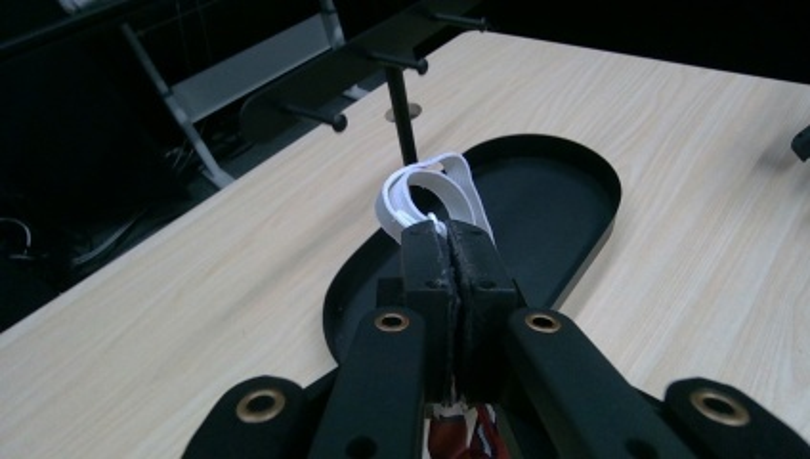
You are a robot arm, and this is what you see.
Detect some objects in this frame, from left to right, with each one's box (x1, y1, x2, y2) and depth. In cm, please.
1. black oval tray: [323, 134, 621, 361]; 39.1 cm
2. black hook stand: [369, 52, 428, 164]; 23.4 cm

